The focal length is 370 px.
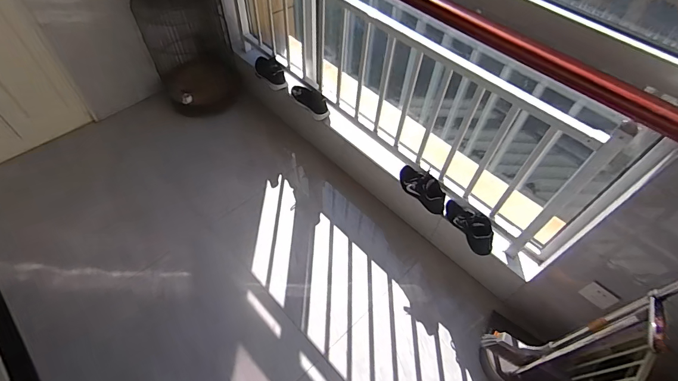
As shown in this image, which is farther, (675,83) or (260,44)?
(260,44)

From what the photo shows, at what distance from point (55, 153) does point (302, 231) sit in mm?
1258

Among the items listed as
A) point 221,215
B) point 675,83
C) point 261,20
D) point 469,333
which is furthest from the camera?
point 261,20

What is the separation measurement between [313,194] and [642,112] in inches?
78.02

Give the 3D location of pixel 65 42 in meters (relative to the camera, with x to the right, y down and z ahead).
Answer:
(-1.282, -0.695, 1.734)

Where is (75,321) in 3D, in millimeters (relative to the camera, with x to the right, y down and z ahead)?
(-967, 482, 1355)

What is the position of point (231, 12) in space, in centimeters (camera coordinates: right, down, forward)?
(-58.5, -97.0, 200.8)

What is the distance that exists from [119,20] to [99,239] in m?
1.037

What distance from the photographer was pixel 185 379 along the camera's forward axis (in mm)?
1266

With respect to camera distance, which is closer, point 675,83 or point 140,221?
point 675,83

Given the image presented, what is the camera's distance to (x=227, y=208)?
1.759m

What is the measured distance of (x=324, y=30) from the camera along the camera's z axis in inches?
67.43

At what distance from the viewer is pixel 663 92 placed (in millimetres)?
909

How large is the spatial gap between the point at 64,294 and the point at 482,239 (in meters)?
1.600

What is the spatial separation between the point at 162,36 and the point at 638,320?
2104 millimetres

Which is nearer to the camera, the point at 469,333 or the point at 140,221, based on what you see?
the point at 469,333

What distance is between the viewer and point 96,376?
125.1 cm

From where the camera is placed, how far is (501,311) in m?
1.519

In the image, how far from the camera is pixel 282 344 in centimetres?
138.6

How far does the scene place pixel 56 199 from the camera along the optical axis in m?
1.663

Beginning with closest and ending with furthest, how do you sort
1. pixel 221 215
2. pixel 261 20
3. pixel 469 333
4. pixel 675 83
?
1. pixel 675 83
2. pixel 469 333
3. pixel 221 215
4. pixel 261 20

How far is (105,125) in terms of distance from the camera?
76.89 inches

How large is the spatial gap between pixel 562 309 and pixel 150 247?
1.684m
